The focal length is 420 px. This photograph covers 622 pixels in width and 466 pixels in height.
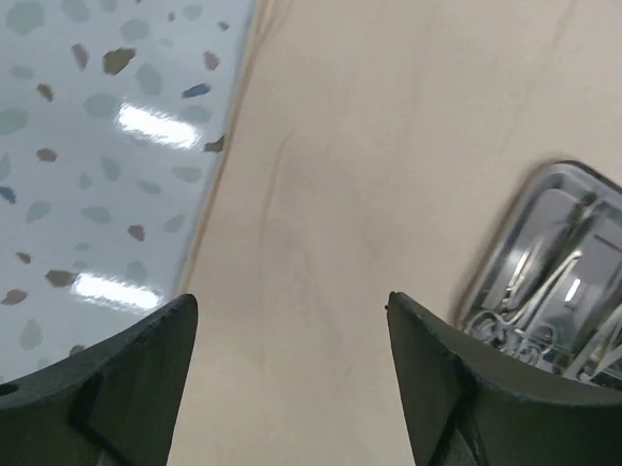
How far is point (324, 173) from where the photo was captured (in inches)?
10.68

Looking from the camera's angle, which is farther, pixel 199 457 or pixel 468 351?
pixel 199 457

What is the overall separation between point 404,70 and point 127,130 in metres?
0.176

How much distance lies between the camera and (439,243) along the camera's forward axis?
0.295m

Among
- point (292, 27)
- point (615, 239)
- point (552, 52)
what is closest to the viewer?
point (292, 27)

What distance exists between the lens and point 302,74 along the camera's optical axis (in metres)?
0.258

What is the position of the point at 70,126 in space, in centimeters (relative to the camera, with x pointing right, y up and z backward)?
(-13.8, 6.1, -23.9)

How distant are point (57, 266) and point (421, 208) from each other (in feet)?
0.769

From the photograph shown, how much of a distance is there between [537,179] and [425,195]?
0.086m

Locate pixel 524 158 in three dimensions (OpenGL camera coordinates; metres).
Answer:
(0.153, 0.053, -0.295)

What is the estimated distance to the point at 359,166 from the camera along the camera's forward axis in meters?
0.275

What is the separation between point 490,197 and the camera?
0.969 ft

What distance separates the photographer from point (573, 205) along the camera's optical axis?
0.306m

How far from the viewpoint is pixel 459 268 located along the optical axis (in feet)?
0.988

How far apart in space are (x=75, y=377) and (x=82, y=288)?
20.2 centimetres

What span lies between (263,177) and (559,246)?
0.225m

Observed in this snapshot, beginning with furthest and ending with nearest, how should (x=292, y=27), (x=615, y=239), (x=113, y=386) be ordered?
(x=615, y=239) → (x=292, y=27) → (x=113, y=386)

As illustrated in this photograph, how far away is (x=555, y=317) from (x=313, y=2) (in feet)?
0.943

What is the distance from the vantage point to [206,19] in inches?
9.53

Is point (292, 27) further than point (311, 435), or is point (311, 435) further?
point (311, 435)

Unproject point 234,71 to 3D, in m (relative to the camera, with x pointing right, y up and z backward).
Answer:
(-0.046, 0.097, -0.250)

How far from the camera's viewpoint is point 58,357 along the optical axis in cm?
26.1
